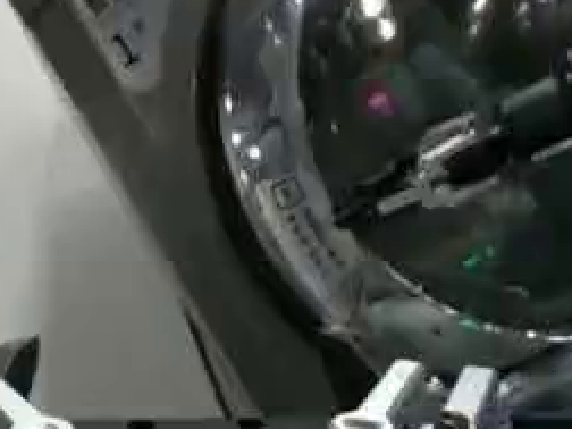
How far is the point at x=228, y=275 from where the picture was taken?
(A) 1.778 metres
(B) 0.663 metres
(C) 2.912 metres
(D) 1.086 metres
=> (B)
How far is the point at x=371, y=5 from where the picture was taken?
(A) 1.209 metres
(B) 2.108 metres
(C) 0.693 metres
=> (C)
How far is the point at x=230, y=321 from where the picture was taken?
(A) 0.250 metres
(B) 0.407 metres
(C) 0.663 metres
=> (C)
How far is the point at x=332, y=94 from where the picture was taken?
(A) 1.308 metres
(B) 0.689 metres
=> (B)
